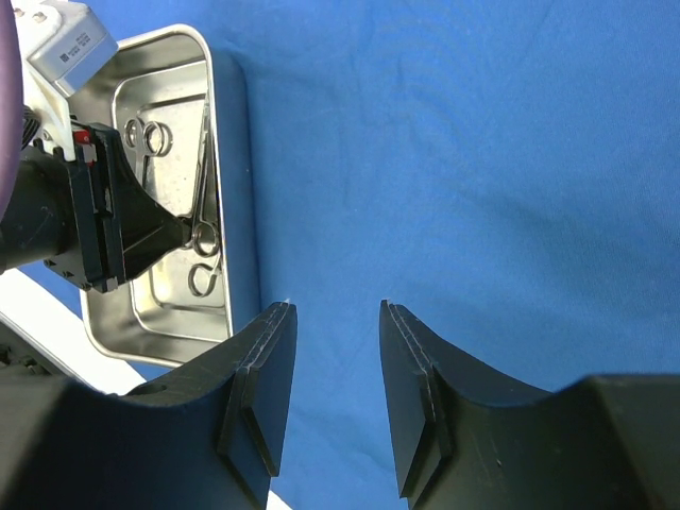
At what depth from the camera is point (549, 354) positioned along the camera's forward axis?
0.234 meters

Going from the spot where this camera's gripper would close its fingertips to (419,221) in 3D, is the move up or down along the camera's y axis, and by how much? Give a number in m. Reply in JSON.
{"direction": "up", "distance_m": 0.039}

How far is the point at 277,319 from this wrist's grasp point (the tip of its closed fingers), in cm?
3.3

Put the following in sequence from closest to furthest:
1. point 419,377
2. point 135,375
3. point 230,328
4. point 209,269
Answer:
point 419,377 < point 230,328 < point 209,269 < point 135,375

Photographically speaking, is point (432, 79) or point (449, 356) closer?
point (449, 356)

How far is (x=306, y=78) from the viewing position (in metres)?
0.278

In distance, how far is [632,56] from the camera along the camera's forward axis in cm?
20.1

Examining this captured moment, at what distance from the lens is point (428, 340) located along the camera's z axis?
101mm

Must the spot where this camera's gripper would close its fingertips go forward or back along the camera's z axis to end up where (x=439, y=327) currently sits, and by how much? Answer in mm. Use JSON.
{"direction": "forward", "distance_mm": 111}

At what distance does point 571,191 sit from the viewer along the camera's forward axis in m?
0.220

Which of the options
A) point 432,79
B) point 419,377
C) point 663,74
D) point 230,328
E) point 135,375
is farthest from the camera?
point 135,375

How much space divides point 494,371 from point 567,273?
17.1 centimetres

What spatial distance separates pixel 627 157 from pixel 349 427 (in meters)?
0.238

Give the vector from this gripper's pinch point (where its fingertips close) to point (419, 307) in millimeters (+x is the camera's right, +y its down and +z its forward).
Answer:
(54, 15, 115)

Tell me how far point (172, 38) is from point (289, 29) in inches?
3.09

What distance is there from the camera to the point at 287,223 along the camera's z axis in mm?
299

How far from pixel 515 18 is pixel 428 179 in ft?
0.312

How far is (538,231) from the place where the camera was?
0.229 m

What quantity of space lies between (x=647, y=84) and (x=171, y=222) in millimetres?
298

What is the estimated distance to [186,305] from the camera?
0.355 metres

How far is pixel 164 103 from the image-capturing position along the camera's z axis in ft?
1.103

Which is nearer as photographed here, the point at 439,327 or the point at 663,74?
the point at 663,74

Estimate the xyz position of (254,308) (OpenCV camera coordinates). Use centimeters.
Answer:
(-6.1, 4.0, 30.7)

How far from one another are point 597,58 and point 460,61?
68mm

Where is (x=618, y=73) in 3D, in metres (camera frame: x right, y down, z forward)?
(0.139, -0.089, 0.204)

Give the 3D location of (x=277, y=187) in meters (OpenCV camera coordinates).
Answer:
(-0.043, -0.047, 0.298)

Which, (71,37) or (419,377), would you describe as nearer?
(419,377)
